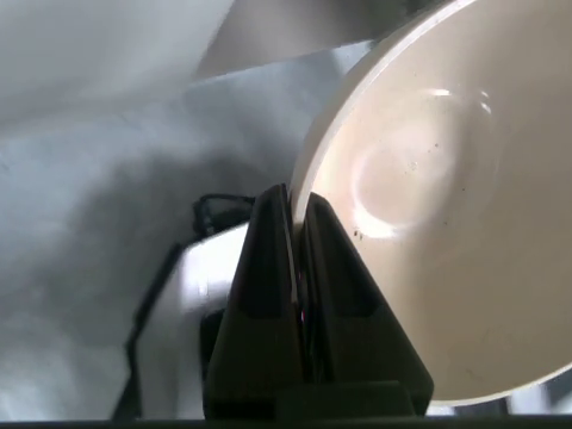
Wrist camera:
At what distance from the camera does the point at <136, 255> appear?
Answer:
Roughly 26.8 inches.
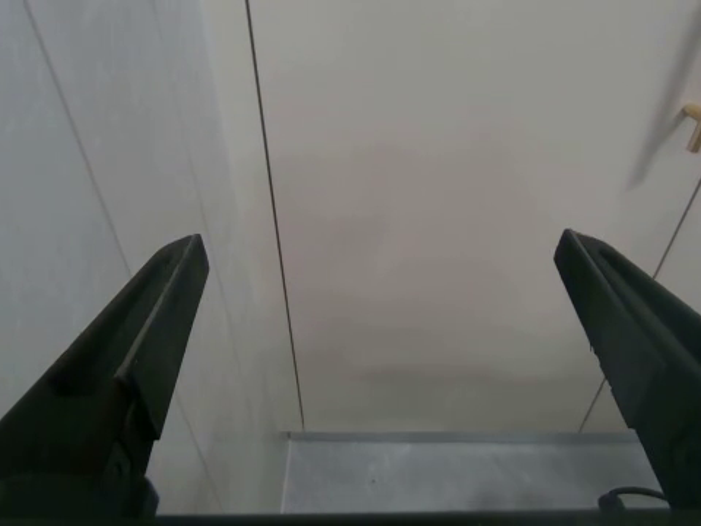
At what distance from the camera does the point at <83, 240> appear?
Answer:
Roughly 7.9 inches.
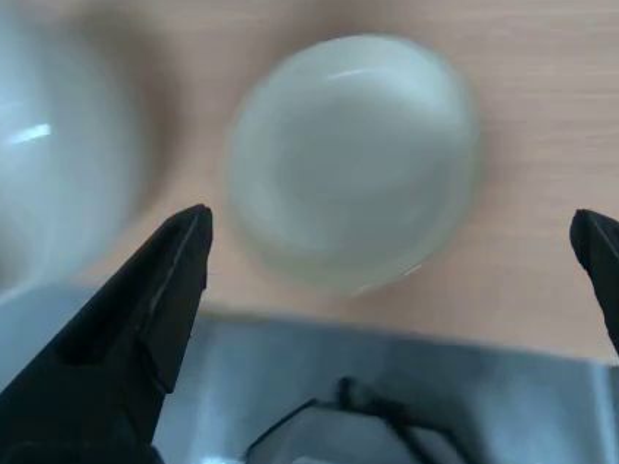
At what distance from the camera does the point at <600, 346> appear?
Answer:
Roughly 8.3 inches.
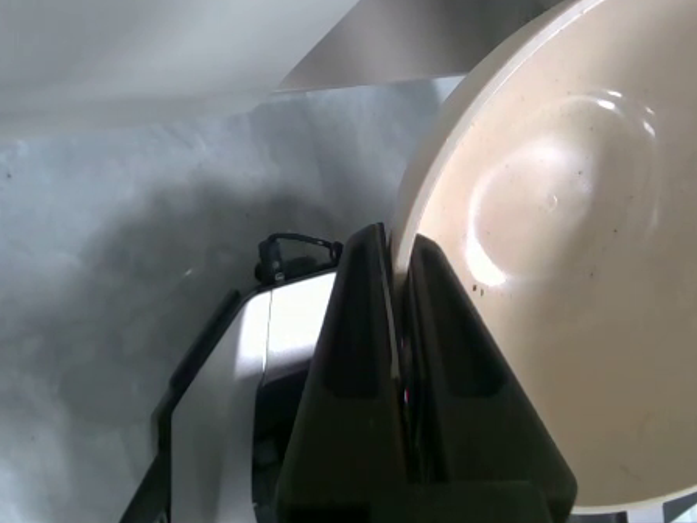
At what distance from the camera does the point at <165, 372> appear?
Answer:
Roughly 28.1 inches.
